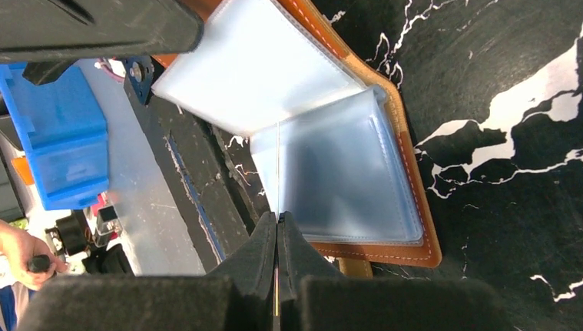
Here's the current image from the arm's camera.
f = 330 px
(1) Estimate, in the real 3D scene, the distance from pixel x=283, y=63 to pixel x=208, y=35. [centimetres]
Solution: 3.0 cm
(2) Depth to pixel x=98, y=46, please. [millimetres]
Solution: 110 mm
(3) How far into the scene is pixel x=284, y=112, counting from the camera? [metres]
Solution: 0.157 m
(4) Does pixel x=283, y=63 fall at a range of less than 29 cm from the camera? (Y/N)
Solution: Y
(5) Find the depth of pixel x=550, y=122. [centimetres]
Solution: 10.1 cm
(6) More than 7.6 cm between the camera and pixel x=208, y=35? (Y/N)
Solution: Y
